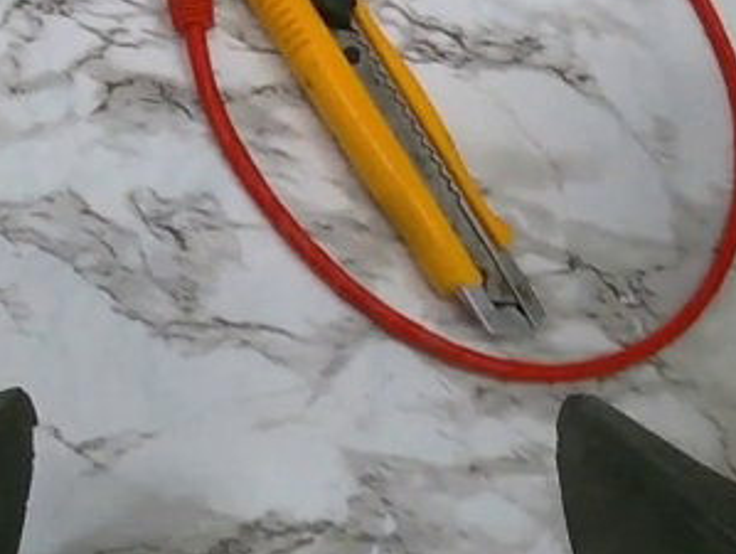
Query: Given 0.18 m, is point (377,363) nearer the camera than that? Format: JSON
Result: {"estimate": false}
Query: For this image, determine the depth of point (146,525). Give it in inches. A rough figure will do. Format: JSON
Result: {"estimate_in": 9}
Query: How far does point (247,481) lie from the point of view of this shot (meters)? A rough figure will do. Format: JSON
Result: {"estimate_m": 0.24}
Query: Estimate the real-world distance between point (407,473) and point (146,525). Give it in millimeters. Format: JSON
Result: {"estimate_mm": 71}
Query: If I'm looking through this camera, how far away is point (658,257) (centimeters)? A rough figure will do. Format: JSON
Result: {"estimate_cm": 31}
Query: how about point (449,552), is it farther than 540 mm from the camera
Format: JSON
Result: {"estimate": false}
